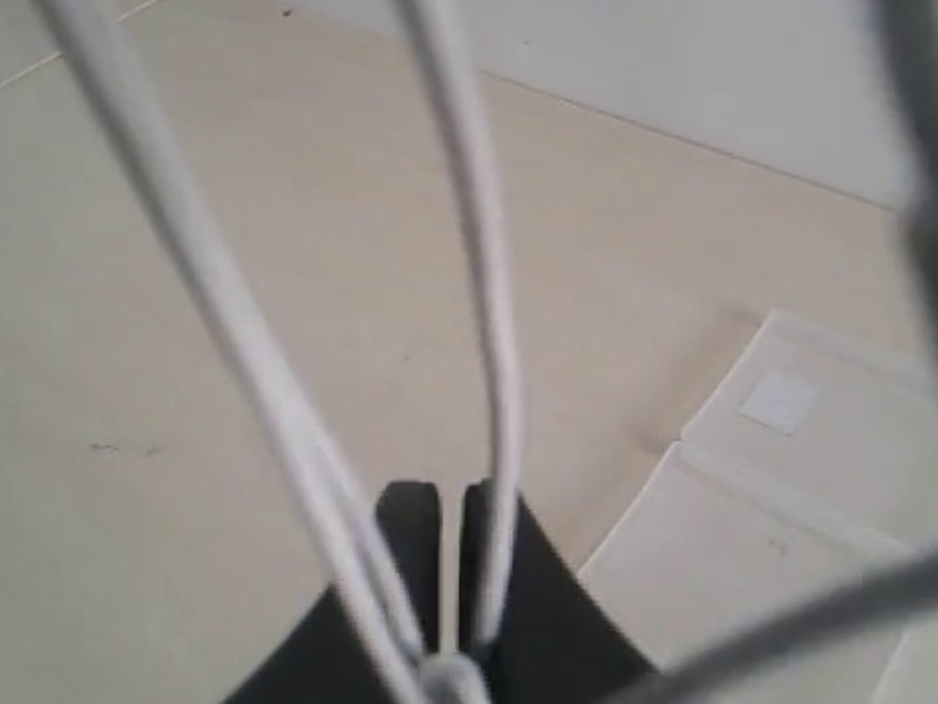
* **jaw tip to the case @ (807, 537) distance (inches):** 12.8
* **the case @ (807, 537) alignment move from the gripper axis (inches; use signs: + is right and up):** [5.8, -6.5]
